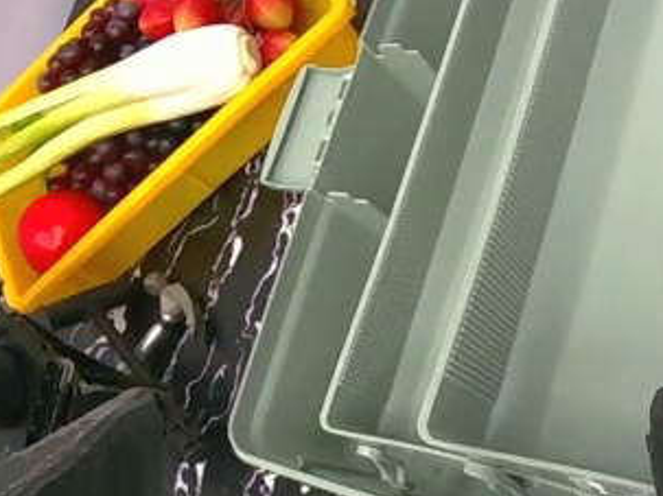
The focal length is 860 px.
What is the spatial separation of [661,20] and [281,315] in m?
0.280

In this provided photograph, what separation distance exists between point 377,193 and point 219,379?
212 mm

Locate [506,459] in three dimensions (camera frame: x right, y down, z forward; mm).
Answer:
(50, 60, 237)

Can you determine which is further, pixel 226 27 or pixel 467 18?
pixel 226 27

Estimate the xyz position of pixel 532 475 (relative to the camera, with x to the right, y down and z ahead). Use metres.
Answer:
(0.065, 0.073, 0.267)

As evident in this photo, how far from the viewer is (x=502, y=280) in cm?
27.9

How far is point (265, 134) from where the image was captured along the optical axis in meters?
0.711

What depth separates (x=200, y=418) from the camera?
0.652 meters

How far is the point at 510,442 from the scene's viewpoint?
0.908ft

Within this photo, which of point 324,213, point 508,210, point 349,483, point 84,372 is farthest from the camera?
point 84,372

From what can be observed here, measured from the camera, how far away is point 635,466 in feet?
0.828

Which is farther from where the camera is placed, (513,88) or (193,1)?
(193,1)

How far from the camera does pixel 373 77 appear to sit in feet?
1.774

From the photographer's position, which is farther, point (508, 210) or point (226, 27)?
point (226, 27)

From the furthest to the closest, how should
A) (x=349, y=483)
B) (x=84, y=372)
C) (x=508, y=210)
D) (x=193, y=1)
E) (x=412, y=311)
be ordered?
(x=193, y=1) > (x=84, y=372) > (x=349, y=483) > (x=412, y=311) > (x=508, y=210)

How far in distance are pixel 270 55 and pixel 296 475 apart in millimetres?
356

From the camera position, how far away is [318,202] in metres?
0.520

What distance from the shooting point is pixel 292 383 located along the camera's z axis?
508 millimetres

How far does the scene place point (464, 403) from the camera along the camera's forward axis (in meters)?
0.269

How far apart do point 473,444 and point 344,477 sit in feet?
0.616

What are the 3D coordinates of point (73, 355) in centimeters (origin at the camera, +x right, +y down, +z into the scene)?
(-18.1, 7.6, 62.1)

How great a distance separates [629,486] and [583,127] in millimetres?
141

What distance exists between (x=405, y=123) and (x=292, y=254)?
0.114 meters
